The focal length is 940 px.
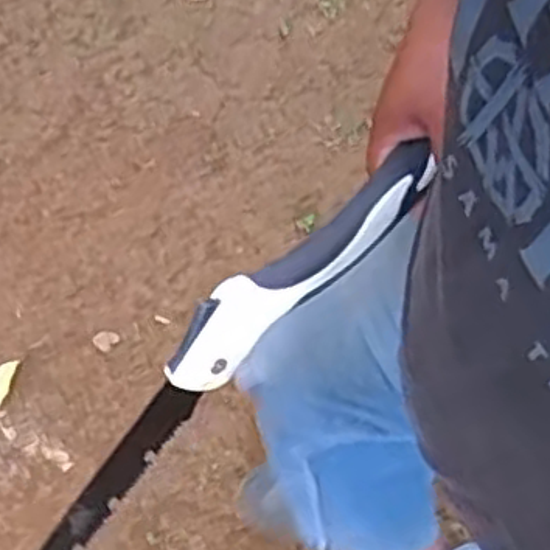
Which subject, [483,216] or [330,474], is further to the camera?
[330,474]

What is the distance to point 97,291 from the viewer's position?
1526mm

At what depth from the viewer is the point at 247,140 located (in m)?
1.68

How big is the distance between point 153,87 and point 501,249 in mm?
1505

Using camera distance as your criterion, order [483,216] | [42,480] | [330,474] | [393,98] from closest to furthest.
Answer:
[483,216] < [393,98] < [330,474] < [42,480]

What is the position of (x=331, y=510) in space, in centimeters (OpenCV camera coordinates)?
(6.0, 24.7, 96.6)

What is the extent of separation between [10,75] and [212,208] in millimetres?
482

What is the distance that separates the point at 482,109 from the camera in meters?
0.30

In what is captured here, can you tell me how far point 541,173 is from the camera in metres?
0.28

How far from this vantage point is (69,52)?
1.79 metres

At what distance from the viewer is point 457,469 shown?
0.40m

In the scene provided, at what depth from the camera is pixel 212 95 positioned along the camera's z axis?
174.0cm

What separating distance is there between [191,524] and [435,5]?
948 millimetres

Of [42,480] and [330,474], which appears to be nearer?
[330,474]

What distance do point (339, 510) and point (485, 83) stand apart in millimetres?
736

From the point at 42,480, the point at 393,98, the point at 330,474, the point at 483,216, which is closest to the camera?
the point at 483,216

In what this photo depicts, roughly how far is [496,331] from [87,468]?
3.694ft

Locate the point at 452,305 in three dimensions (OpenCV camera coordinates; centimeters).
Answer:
(6.7, 1.2, 35.4)

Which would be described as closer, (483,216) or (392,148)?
(483,216)

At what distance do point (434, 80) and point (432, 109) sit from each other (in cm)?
1.7

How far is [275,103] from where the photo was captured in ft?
5.66

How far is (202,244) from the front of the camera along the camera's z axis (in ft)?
5.15

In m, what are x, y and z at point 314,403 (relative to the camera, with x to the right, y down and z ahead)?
(0.033, 0.107, 0.778)
